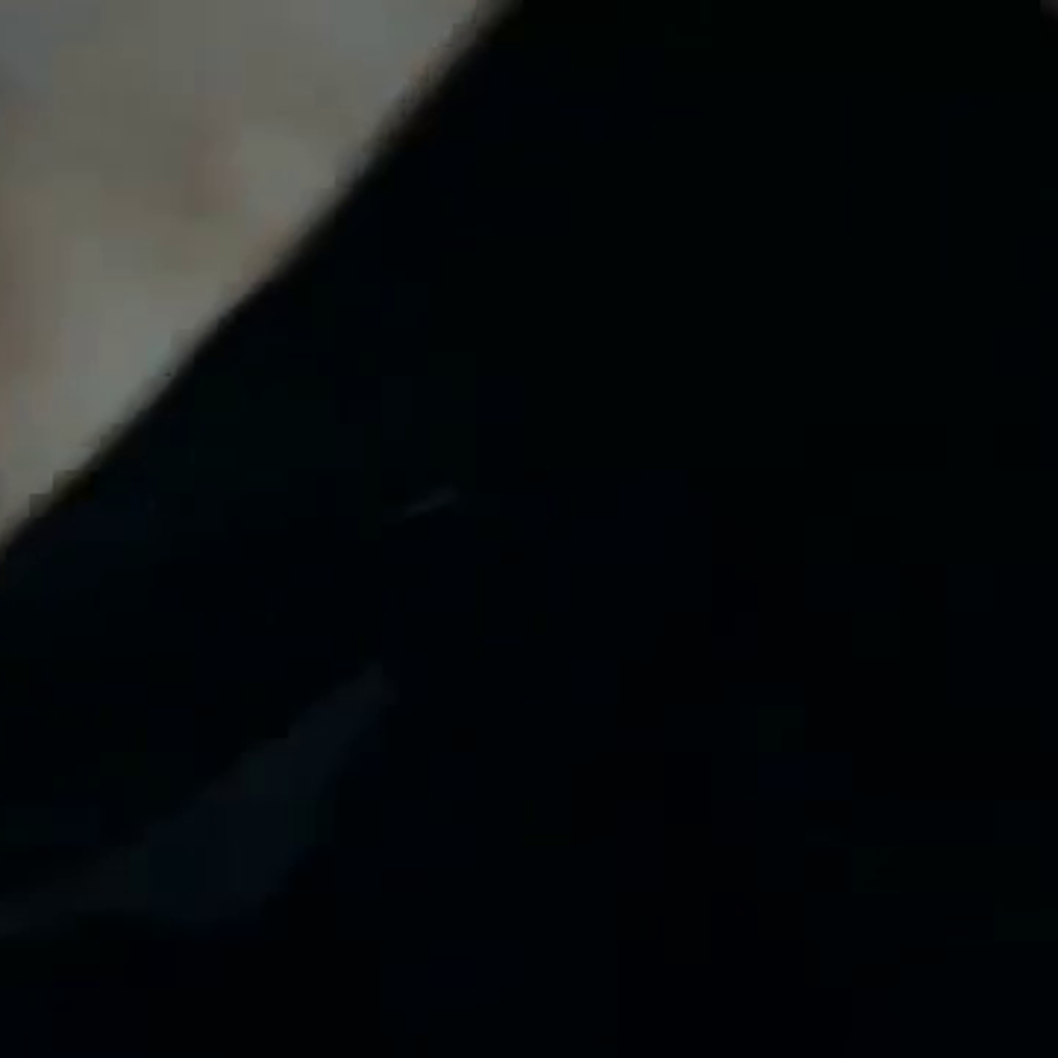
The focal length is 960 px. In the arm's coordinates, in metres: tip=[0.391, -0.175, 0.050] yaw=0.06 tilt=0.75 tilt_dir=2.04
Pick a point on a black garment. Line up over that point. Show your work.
Black garment: pixel (695, 645)
Where the gripper would land: (656, 741)
Gap right in the image ≈ 0.007 m
Gap up in the image ≈ 0.016 m
Image right, in the arm's axes = (cos(yaw), sin(yaw)) = (cos(0.06), sin(0.06)) = (0.998, 0.060)
Image up, in the arm's axes = (-sin(yaw), cos(yaw)) = (-0.060, 0.998)
Move = gap right · image right + gap up · image up = 0.007 · (0.998, 0.060) + 0.016 · (-0.060, 0.998) = (0.006, 0.016) m
Target = tip + move = (0.391, -0.175) + (0.006, 0.016) = (0.397, -0.159) m
Distance to move = √(0.006² + 0.016²) = 0.017 m
Lined up before the move (within 0.02 m)? 0.017 < 0.02, so yes
